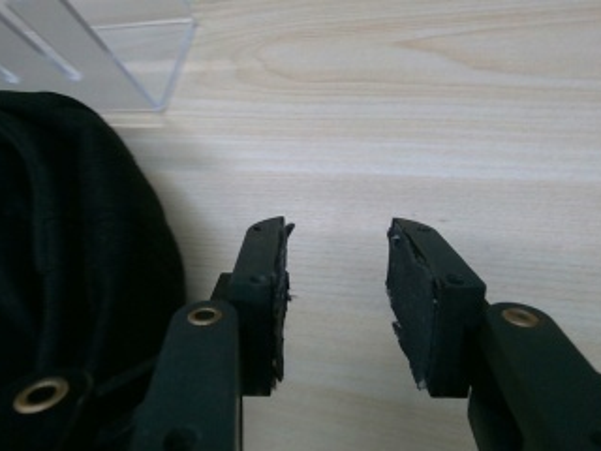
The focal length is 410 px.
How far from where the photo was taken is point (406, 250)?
0.091 m

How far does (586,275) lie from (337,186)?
0.090 metres

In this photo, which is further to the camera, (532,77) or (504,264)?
(532,77)

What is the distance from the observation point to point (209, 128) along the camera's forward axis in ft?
0.631

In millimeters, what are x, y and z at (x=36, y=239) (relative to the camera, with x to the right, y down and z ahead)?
(-78, 4, 120)

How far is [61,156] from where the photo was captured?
0.135 metres

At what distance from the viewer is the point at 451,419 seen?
12.2 cm

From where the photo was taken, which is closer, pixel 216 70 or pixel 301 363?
pixel 301 363

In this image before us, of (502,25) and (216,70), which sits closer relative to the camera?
(502,25)

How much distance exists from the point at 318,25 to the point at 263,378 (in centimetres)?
18.0

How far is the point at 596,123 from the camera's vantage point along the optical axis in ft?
0.488

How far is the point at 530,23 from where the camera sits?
173 mm

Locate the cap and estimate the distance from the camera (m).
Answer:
[6, 273], 0.118 m

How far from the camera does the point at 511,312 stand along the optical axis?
0.072 meters

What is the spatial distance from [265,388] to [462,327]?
1.53 inches

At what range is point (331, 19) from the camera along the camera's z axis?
20.2cm

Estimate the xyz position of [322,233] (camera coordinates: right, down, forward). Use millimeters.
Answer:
(8, 3, 157)

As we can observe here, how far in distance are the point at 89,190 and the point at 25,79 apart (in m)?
0.112
